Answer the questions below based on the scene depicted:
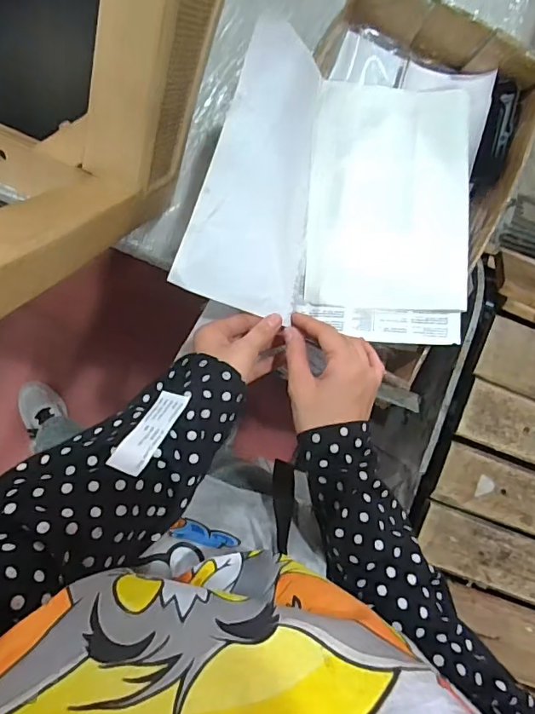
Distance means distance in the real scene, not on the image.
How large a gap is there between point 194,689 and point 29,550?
156 mm

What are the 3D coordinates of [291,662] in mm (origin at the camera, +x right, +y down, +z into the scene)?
(9, 119, 190)

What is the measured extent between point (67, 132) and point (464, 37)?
40.2cm

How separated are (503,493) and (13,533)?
669mm

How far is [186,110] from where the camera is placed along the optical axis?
0.488m

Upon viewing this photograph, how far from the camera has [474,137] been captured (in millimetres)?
521

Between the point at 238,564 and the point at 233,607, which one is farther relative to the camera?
the point at 238,564

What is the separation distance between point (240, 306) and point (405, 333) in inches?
6.93

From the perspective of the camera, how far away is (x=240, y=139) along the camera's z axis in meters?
0.405

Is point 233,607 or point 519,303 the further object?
point 519,303

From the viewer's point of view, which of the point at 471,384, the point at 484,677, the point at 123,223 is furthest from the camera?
the point at 471,384

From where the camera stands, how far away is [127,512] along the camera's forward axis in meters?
0.327

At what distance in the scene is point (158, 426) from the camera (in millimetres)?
364

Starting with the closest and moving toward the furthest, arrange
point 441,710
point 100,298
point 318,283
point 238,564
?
point 441,710 → point 238,564 → point 318,283 → point 100,298

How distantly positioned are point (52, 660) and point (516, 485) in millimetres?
711

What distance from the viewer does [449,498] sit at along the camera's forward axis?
28.20 inches

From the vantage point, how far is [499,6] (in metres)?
0.566

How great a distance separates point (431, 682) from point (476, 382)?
1.923 feet

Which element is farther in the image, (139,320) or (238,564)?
(139,320)

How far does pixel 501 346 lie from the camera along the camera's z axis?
28.45 inches

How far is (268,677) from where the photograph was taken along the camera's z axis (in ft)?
0.599

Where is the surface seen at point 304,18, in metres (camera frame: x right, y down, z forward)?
(0.042, -0.380, 0.549)

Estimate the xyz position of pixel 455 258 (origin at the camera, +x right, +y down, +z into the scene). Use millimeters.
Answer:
(191, -100, 498)
